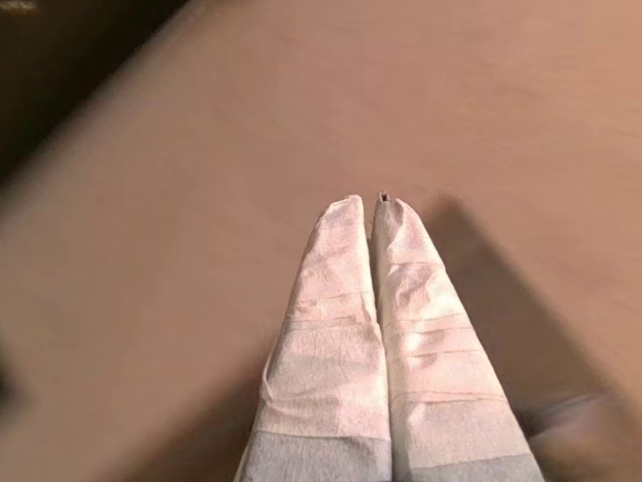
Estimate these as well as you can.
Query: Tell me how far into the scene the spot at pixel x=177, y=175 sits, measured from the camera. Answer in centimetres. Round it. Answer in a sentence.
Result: From the lens, the spot at pixel x=177, y=175 is about 44 cm away.
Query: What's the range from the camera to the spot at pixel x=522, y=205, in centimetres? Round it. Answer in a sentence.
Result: The camera's distance to the spot at pixel x=522, y=205 comes out to 36 cm.
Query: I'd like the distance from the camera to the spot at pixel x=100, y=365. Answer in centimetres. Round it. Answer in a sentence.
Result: Looking through the camera, the spot at pixel x=100, y=365 is about 46 cm away.
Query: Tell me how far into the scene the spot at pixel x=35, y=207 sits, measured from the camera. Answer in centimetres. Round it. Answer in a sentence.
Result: The camera sees the spot at pixel x=35, y=207 at a depth of 49 cm.
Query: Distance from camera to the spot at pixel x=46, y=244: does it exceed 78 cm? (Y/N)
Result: N
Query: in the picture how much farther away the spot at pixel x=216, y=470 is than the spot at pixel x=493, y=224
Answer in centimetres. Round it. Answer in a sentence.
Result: Behind the spot at pixel x=493, y=224, at a greater camera distance, sits the spot at pixel x=216, y=470, by 6 cm.
